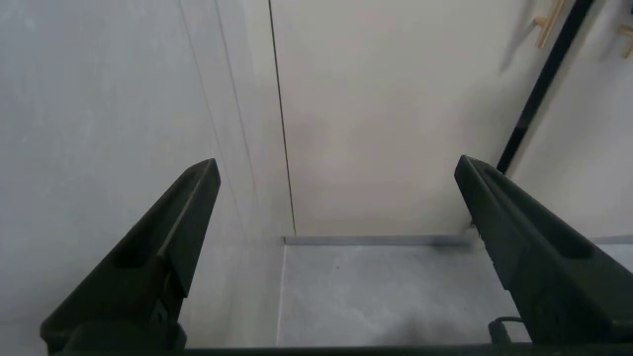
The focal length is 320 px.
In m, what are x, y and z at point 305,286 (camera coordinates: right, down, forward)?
(-0.027, 0.250, 0.762)

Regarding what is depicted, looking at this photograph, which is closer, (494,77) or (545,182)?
(494,77)

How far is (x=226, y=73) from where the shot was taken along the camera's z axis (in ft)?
1.084

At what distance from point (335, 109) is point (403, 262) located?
0.479 metres

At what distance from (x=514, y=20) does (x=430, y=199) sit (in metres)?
0.351

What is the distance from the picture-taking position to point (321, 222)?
0.712 meters

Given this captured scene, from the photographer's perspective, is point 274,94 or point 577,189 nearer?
point 274,94

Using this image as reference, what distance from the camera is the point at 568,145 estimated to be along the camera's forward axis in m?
0.563

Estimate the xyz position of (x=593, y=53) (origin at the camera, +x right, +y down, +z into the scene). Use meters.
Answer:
(0.391, -0.179, 0.449)

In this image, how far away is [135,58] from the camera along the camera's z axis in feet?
0.592

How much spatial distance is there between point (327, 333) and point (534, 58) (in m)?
0.623

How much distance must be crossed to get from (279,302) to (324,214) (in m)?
0.227

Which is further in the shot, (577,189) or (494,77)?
(577,189)

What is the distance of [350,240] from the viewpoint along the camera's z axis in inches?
32.79

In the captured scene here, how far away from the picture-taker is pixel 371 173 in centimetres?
60.8

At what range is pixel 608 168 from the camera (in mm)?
603

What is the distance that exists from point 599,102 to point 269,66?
20.37 inches

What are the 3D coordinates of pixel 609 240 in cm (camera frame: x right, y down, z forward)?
(74.0, 15.2, 80.3)

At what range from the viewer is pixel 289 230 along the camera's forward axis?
28.90 inches

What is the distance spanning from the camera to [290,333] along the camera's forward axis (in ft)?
2.238

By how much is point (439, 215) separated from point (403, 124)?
0.271 metres
